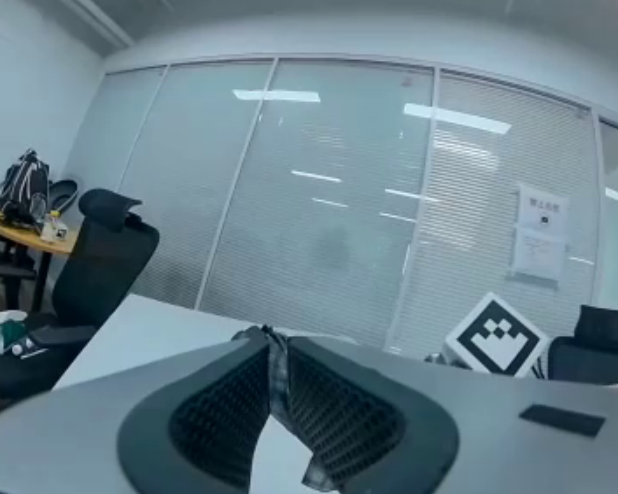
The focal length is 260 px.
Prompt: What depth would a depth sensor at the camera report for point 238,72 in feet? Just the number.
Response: 5.3

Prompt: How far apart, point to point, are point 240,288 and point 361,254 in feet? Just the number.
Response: 2.2

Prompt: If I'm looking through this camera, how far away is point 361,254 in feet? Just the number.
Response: 4.4

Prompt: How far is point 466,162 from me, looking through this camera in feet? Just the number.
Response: 4.2

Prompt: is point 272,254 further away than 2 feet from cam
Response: yes

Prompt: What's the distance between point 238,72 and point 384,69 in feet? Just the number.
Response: 3.4

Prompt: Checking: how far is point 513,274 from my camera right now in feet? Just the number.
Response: 3.9

